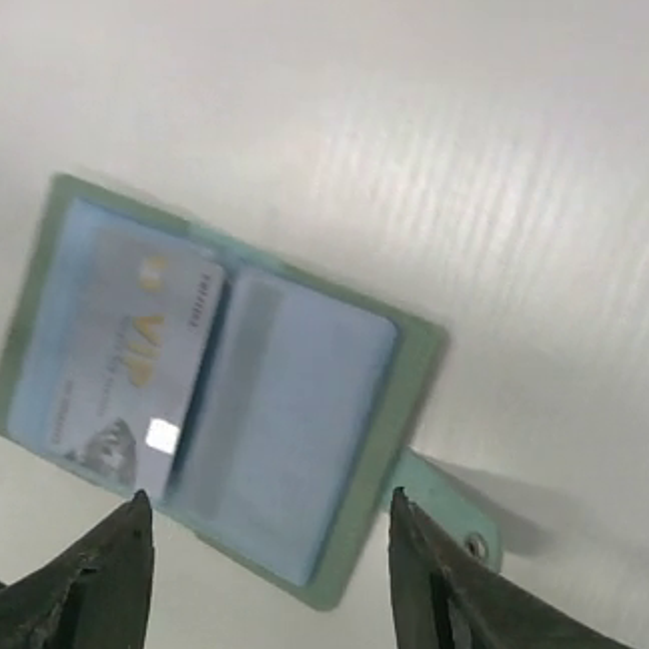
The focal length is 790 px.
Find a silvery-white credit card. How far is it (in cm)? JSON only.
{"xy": [129, 301], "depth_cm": 28.6}
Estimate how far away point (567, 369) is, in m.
0.226
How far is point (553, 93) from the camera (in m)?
0.224
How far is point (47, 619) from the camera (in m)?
0.090
